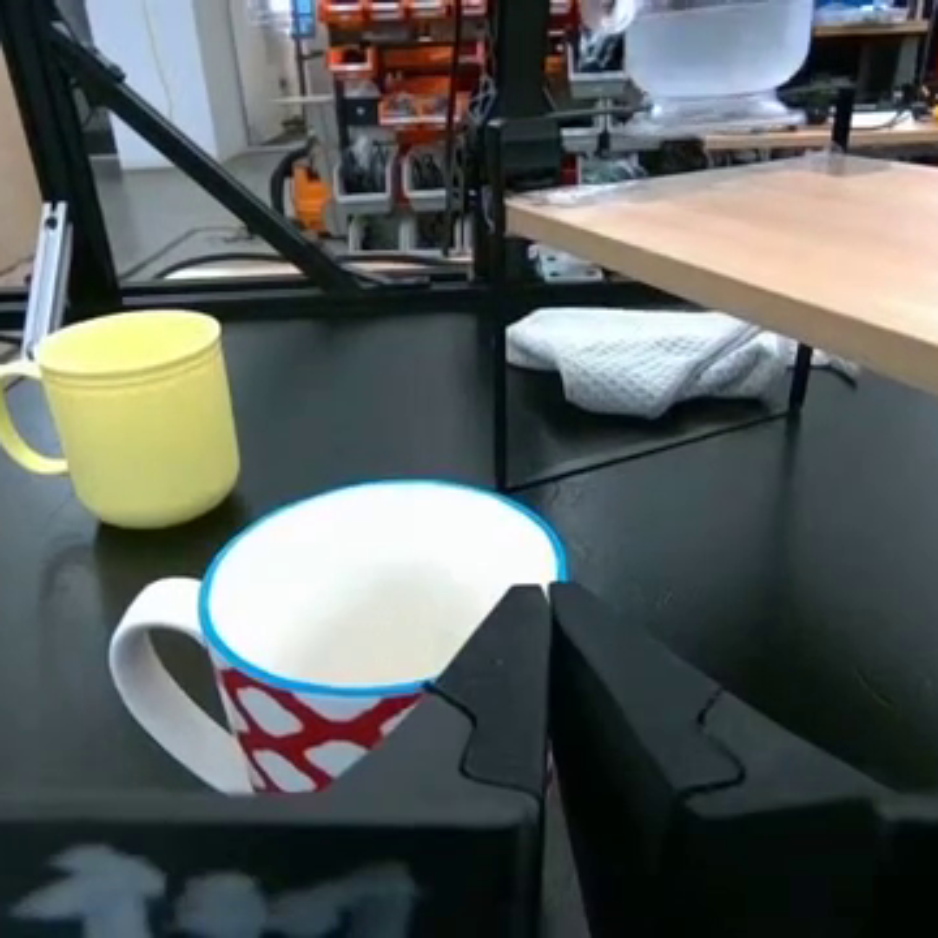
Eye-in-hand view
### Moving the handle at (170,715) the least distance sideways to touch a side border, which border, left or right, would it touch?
Left

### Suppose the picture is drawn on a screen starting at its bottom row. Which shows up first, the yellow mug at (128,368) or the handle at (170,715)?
The handle

